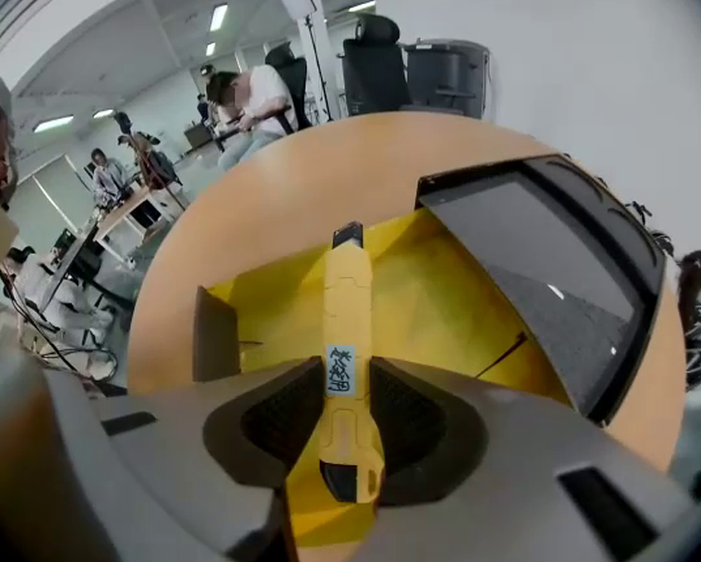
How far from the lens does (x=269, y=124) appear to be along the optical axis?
970mm

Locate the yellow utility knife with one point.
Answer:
(346, 309)

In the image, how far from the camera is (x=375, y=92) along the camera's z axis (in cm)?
77.2

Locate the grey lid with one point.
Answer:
[538,264]

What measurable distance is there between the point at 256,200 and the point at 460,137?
19.94 inches

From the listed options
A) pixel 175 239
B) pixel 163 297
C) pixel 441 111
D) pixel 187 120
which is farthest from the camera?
pixel 187 120

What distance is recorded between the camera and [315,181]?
1.091 ft

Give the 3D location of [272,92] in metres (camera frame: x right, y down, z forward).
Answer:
(-0.448, -1.072, 0.807)

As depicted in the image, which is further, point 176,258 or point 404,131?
point 404,131

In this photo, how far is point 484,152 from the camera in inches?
14.13

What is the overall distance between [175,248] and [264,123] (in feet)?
3.76

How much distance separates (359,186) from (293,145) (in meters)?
0.27

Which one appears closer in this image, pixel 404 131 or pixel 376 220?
pixel 376 220

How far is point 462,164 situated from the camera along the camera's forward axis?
33.4 centimetres

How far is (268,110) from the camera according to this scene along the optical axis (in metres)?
0.83

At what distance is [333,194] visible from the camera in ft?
1.01

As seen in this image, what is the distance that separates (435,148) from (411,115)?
9.13 inches

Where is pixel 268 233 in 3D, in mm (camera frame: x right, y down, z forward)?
(-124, -71, 279)

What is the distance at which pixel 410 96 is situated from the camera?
34.87 inches
